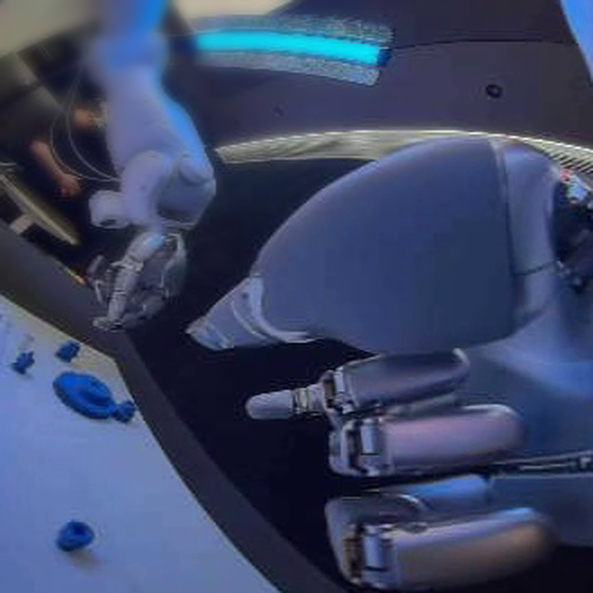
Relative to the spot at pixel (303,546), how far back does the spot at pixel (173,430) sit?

11.2 centimeters

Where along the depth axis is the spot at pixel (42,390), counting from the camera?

16.7 centimeters

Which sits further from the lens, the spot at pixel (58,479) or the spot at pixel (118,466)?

the spot at pixel (118,466)

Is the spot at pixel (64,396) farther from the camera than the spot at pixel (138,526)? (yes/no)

yes

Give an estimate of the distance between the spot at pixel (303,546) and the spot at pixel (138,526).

18.9 centimeters

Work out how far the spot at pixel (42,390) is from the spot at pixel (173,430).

17.9 centimeters

